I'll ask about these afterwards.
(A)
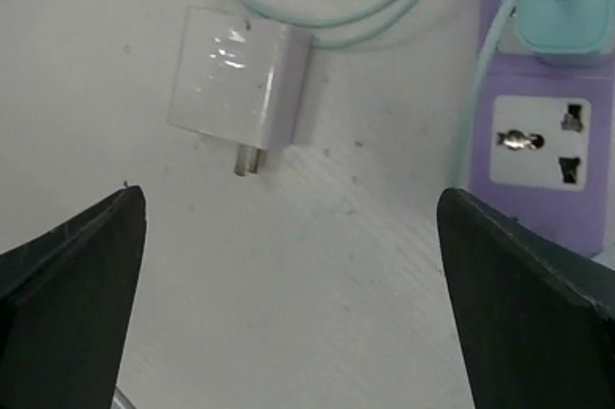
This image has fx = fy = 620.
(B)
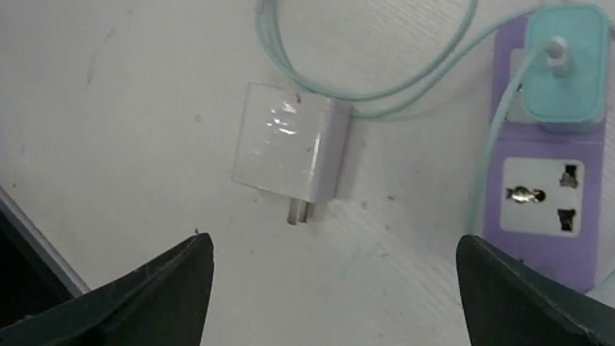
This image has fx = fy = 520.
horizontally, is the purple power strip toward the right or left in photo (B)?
right
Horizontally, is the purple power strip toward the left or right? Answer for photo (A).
right
